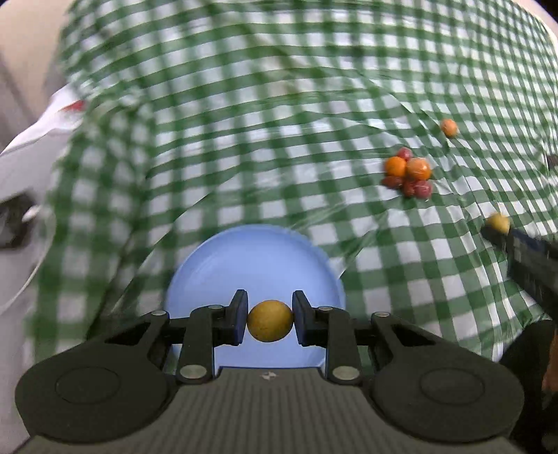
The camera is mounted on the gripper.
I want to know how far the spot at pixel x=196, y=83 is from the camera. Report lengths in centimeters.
It's 44.4 centimeters away.
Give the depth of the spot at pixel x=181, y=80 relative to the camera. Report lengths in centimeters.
43.3 centimeters or so.
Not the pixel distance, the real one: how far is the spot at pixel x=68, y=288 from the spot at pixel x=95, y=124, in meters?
I'd say 0.247 meters.
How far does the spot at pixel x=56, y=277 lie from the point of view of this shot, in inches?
Close to 8.4 inches.
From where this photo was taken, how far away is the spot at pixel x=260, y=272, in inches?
Close to 12.4 inches.
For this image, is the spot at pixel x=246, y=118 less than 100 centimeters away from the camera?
Yes.
